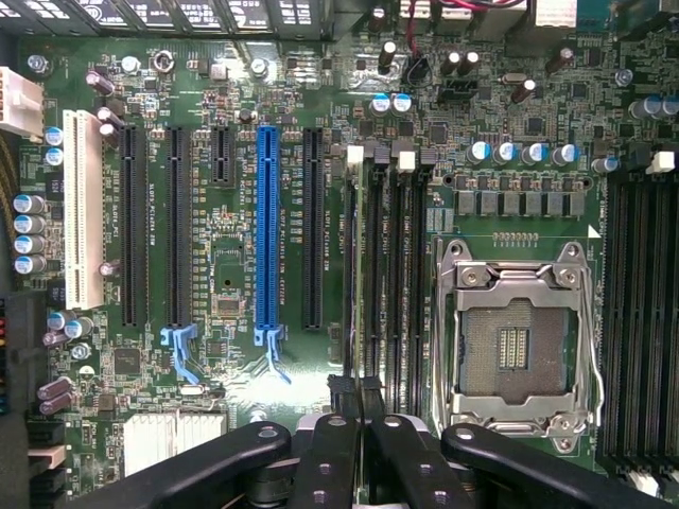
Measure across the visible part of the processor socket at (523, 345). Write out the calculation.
True size ≈ 7.9 cm
Endpoints: (432, 344), (595, 347)
Size in the image = √((595 − 432)² + (347 − 344)²) = 163 px
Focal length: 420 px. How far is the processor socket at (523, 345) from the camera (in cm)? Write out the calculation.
Distance = focal length × true size / size in the image = 420 × 7.9 / 163 = 20.4 cm
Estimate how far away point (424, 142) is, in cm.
19.5
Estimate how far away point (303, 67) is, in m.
0.192
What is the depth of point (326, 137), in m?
0.194
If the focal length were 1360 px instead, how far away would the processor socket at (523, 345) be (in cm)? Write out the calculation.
Distance = focal length × true size / size in the image = 1360 × 7.9 / 163 = 65.9 cm
